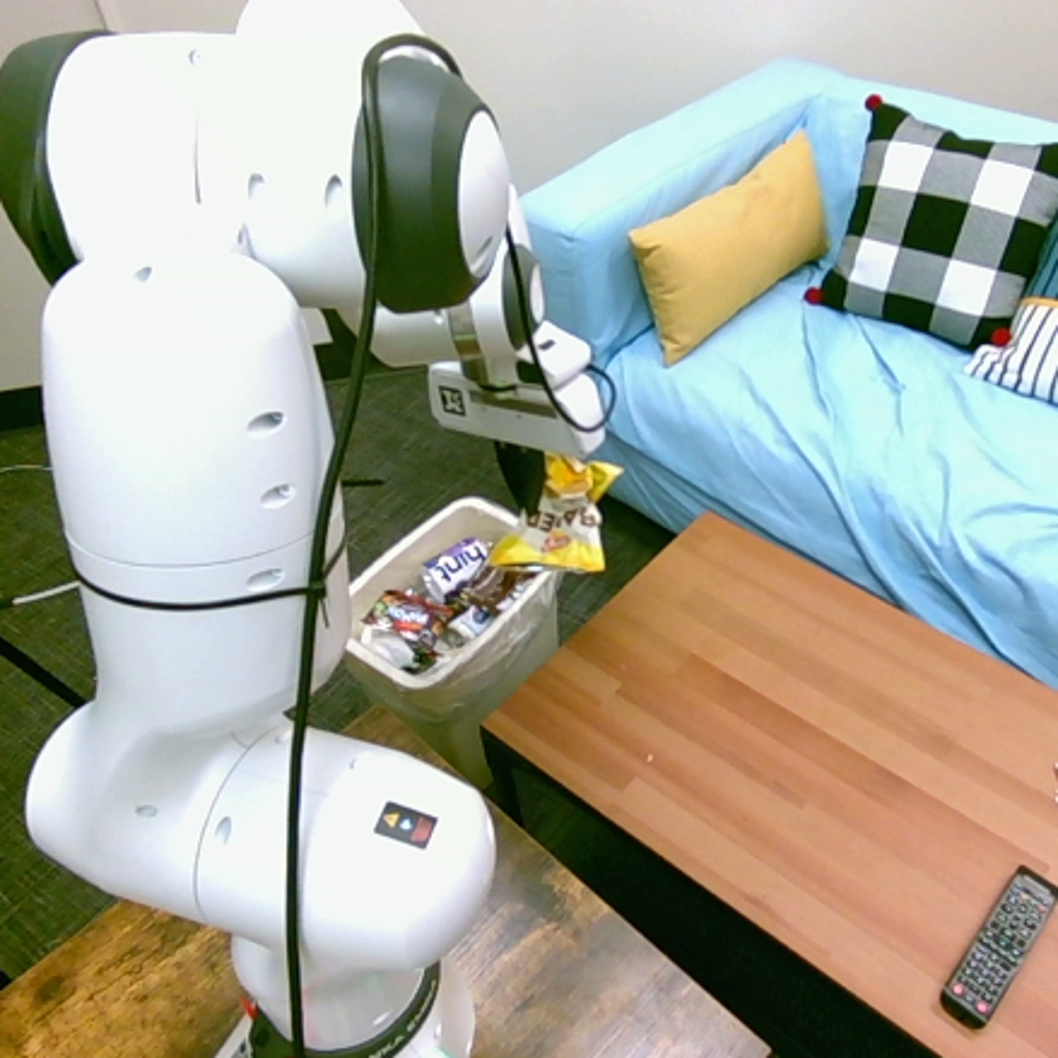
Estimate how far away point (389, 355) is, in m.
0.814
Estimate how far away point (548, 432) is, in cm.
94.9
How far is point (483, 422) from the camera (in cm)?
99.2
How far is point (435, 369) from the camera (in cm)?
98.5
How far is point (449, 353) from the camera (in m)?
0.825
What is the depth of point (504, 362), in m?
0.903
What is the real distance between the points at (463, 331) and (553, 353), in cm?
12.3
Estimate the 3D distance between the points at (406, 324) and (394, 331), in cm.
1.2
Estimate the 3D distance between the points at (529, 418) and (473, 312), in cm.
17.7
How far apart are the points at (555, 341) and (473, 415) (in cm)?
13.4
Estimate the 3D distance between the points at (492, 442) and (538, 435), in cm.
7.7
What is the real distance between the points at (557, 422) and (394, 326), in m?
0.199
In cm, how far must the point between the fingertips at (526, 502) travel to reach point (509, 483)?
3.4
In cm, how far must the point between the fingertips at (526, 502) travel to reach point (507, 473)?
4.6
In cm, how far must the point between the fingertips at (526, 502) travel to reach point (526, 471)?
4.9
